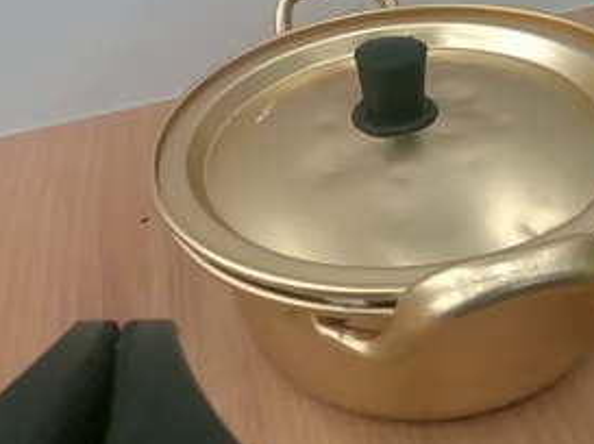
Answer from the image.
- distance camera the black knob @ x=394, y=85
Measure in millimeters.
- About 266 mm.
- distance camera pixel x=14, y=375
Measure in millimeters.
- About 326 mm.
- distance camera pixel x=3, y=25
Measure in millimeters.
- About 453 mm.
- distance camera pixel x=421, y=9
Measure in millimeters.
- About 344 mm.
- distance camera pixel x=586, y=312
Measure in millimeters.
- About 251 mm.
- distance camera pixel x=527, y=321
Measure in millimeters.
- About 236 mm.
